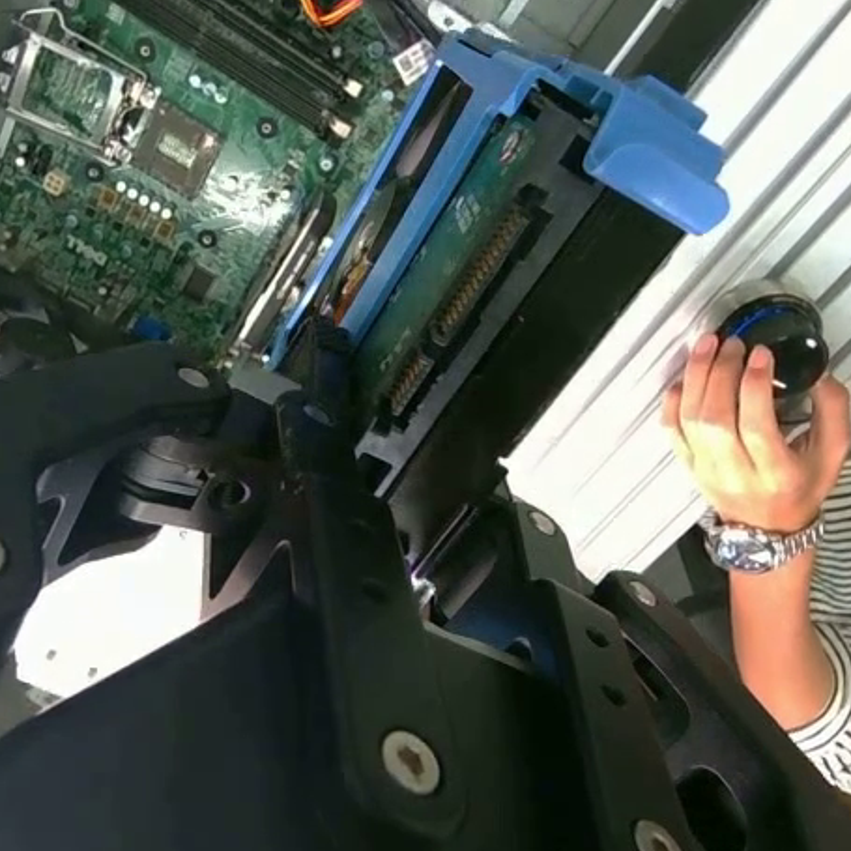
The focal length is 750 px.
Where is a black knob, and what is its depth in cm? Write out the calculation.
Pixel: (782, 322)
Opposite edges: (749, 303), (820, 378)
Size in the image = sqrt((820 - 749)^2 + (378 - 303)^2) = 103 px
Real size ≈ 6.0 cm
Depth = focal length * real size / size in the image = 750 * 6.0 / 103 = 43.7 cm
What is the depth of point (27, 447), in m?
0.08
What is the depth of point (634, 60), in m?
0.26
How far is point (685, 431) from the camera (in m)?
0.47
